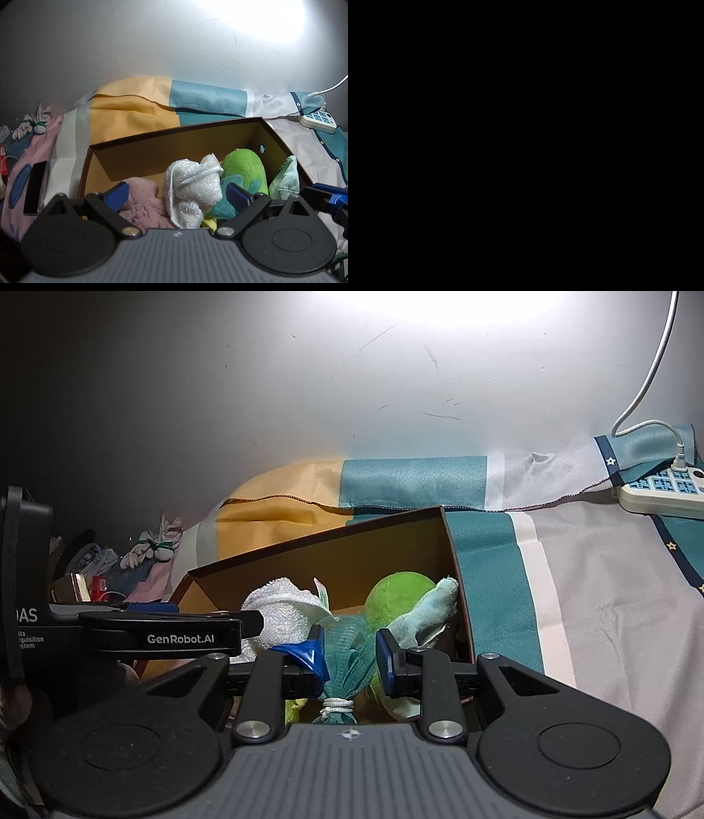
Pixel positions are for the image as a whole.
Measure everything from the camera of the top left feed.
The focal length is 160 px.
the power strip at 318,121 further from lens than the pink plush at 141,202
yes
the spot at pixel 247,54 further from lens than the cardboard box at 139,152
yes
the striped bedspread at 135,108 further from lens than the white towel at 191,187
yes
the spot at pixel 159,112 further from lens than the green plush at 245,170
yes
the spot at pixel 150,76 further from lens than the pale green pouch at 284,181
yes
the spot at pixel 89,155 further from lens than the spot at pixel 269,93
no
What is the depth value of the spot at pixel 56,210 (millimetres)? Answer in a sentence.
From where the picture was taken, the spot at pixel 56,210 is about 67 mm away.
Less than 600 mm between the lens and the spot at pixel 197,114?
yes
